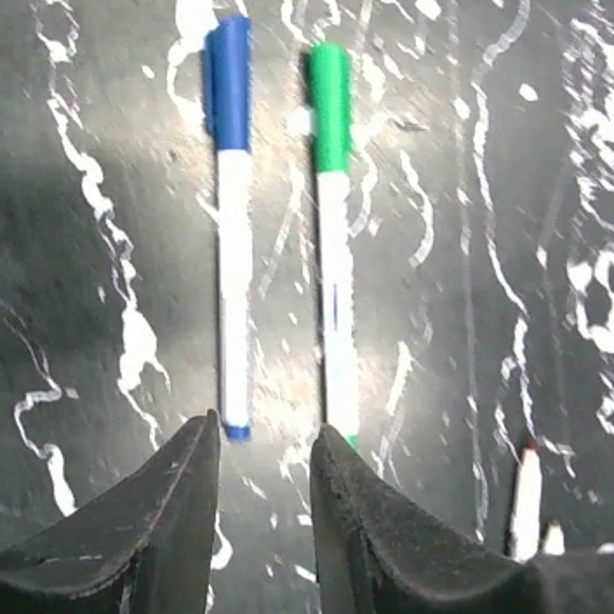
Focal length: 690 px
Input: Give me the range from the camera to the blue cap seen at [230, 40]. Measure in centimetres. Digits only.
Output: 21.3
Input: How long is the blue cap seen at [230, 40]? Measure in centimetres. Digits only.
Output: 3.9
